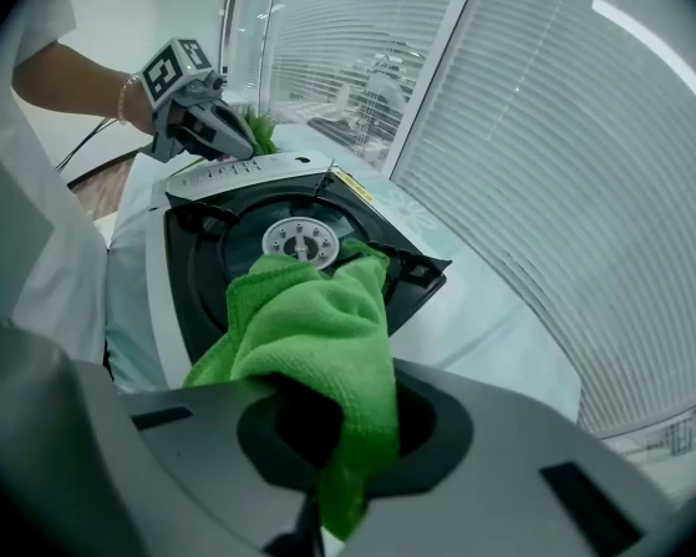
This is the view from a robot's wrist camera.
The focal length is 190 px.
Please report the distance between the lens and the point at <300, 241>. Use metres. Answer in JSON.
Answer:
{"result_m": 0.173}
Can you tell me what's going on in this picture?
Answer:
A gripper holds a green cloth over a portable gas stove on a table with a pale blue cover, while a person's hand works another gripper device beside it.
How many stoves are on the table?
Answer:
There is one stove on the table.
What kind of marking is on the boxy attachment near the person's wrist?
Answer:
Black and white square marker patterns
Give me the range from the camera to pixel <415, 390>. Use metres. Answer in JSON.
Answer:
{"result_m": 0.069}
